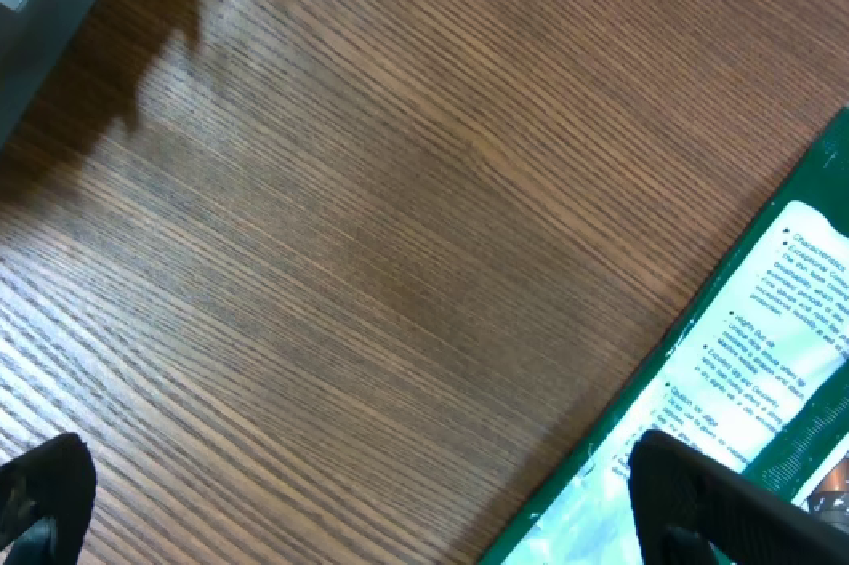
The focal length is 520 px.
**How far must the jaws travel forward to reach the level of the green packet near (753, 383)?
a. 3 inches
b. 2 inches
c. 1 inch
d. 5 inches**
a

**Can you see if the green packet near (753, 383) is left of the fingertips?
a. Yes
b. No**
b

